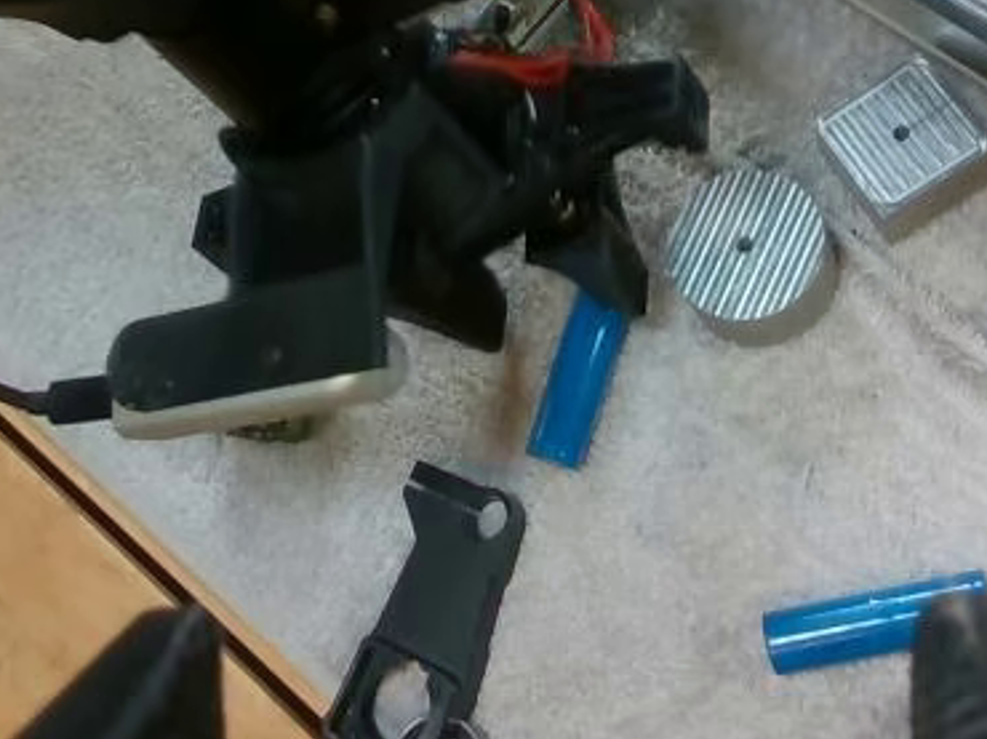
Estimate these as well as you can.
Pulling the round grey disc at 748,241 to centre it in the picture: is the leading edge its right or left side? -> Left
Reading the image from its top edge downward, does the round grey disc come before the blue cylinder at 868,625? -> Yes
